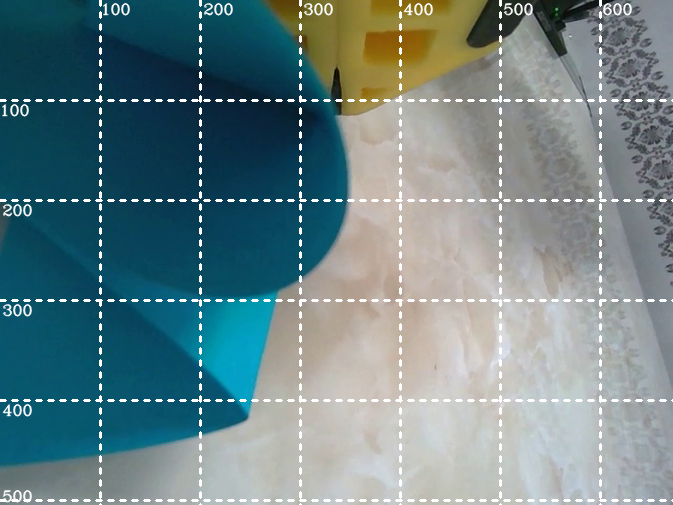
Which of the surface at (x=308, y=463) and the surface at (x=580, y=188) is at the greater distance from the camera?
the surface at (x=580, y=188)
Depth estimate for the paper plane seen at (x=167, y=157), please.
5.4 cm
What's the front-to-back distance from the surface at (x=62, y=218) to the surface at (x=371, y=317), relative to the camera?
4.1 cm
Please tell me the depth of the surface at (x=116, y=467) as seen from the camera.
4.5 cm
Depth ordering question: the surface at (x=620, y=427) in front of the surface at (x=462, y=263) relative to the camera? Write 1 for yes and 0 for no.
0
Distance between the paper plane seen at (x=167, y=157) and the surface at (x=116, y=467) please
3.7 cm
